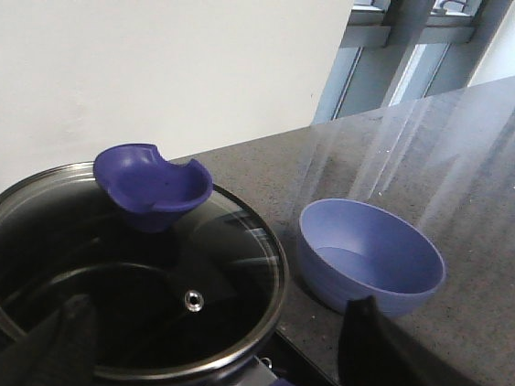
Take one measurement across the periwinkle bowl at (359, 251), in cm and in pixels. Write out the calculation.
True size ≈ 14.7 cm
Edges: (297, 252), (444, 263)
Apparent size = √((444 - 297)² + (263 - 252)²) = 147 px
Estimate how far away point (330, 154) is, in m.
0.765
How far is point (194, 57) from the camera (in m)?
0.574
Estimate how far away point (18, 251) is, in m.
0.255
